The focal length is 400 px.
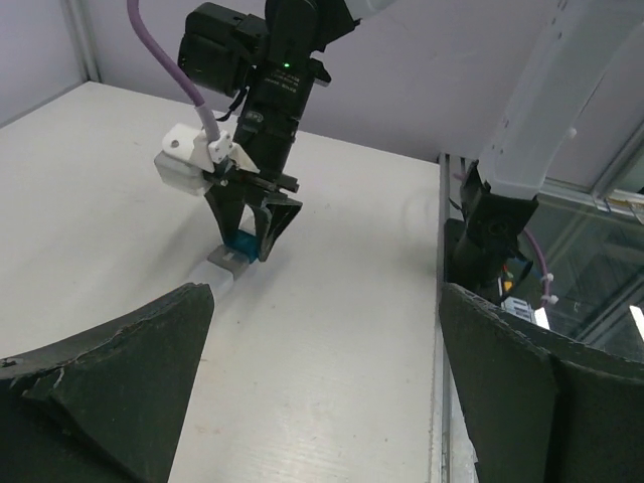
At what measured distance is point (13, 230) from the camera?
0.472m

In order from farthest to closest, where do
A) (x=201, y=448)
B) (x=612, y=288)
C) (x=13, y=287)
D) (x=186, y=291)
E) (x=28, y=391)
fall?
(x=612, y=288)
(x=13, y=287)
(x=201, y=448)
(x=186, y=291)
(x=28, y=391)

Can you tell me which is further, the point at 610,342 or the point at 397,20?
the point at 397,20

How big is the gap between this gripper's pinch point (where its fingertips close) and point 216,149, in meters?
0.192

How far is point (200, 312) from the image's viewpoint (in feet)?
0.462

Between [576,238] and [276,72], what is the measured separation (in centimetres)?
53.7

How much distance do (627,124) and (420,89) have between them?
344 millimetres

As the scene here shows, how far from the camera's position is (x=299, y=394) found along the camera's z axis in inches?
14.80

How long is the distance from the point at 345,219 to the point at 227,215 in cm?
19.6

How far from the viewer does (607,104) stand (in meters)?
0.634

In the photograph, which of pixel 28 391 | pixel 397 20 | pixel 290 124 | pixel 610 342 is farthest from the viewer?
pixel 397 20

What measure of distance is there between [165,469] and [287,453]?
25.3cm

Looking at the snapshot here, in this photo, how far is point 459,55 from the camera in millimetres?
644

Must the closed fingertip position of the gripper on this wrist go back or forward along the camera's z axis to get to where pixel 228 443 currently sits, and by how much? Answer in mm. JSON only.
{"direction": "forward", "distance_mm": 187}

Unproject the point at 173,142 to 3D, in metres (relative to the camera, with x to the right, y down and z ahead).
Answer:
(-0.115, -0.080, 0.303)

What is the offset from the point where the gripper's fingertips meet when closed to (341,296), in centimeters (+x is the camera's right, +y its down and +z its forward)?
(2.3, 4.2, 32.0)

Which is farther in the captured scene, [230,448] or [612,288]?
[612,288]

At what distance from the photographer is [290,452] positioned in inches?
13.31

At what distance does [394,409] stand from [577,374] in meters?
0.339

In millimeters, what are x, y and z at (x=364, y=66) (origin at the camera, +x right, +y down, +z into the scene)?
(74, -312, 687)

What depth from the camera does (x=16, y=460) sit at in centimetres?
6.3

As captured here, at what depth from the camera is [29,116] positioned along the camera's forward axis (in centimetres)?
65.3

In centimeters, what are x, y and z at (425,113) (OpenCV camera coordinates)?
(18.7, -24.1, 71.7)

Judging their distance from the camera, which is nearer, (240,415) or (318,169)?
(240,415)

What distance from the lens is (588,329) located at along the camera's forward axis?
487mm

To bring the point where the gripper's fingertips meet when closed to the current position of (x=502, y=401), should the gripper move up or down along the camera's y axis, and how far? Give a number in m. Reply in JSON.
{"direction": "down", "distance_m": 0.020}

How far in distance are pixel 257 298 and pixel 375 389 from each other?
0.163 m
